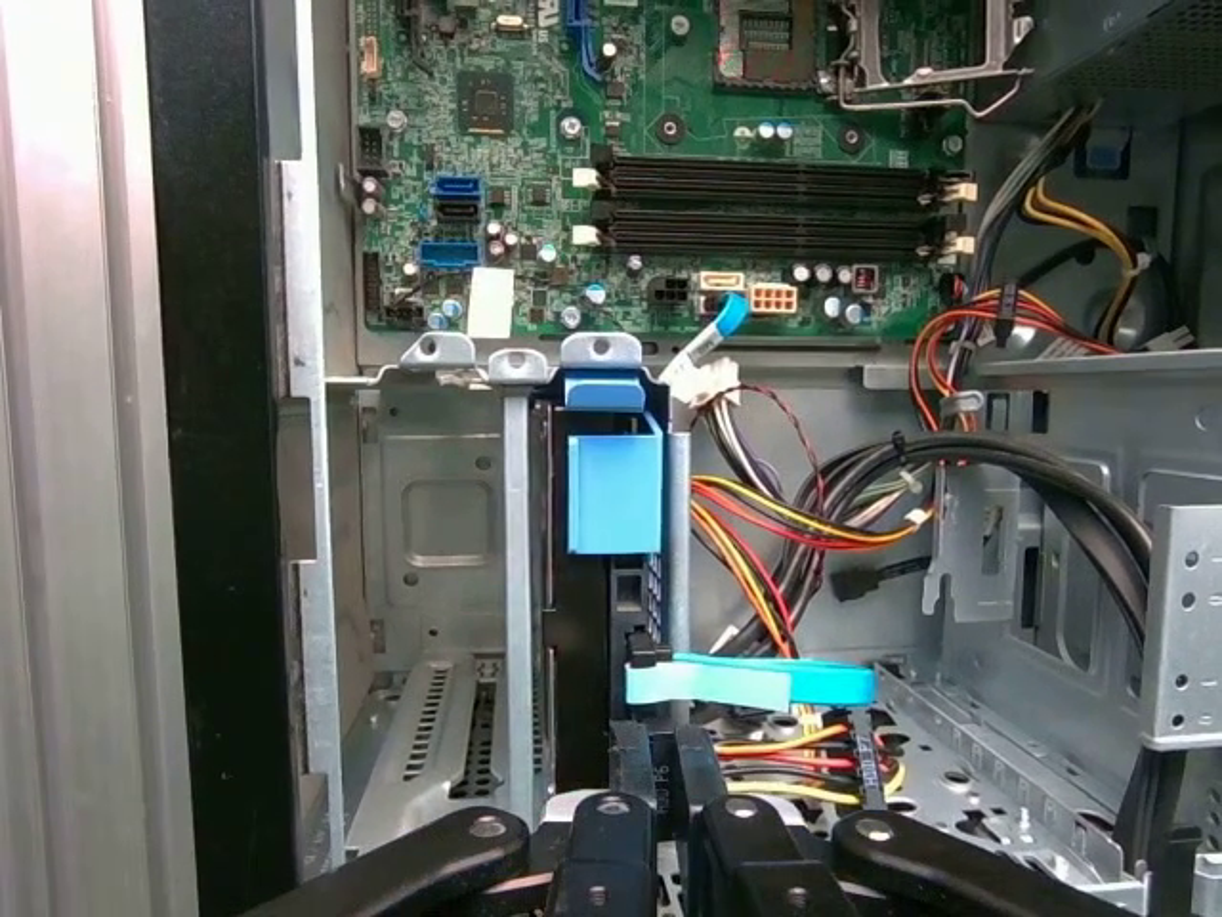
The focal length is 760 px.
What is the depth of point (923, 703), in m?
0.29
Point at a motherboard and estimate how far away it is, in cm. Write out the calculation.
Pixel: (575, 163)
Endpoints: (356, 170), (961, 170)
Size in pixels = 961 - 356 = 605 px
Physical size ≈ 23.9 cm
Distance = focal length × physical size / size in pixels = 760 × 23.9 / 605 = 30.0 cm
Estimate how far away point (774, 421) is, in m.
0.32
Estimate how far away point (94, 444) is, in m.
0.30
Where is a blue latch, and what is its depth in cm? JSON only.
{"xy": [715, 679], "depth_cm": 16.1}
